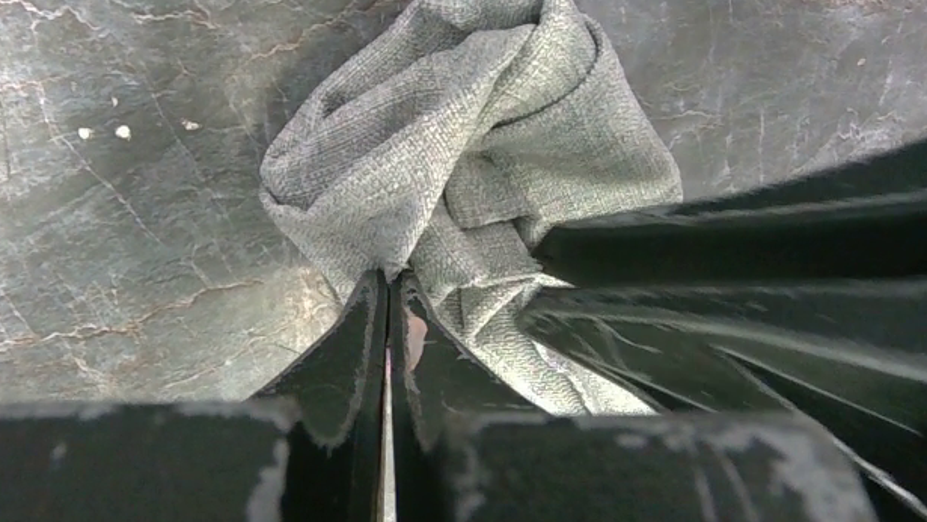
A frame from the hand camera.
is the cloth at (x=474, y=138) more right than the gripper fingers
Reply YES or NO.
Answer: YES.
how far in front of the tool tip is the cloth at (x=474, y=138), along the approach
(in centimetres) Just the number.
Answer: 2.2
